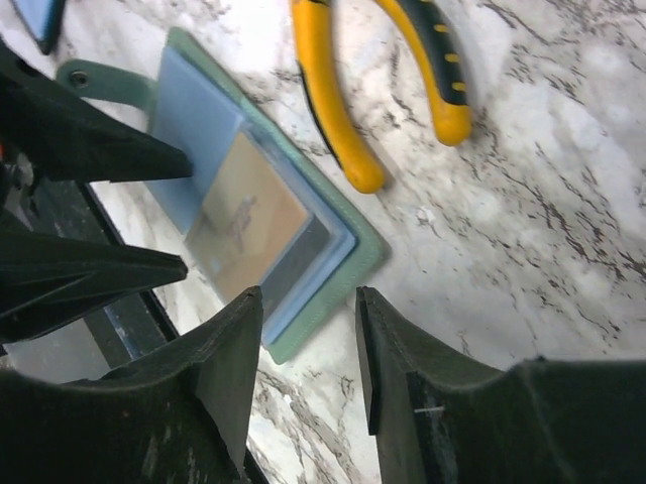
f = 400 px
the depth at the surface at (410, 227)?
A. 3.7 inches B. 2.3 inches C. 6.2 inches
C
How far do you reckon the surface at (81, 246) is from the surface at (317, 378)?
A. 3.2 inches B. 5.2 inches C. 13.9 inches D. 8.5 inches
B
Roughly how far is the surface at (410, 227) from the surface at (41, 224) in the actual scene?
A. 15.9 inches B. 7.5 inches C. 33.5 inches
A
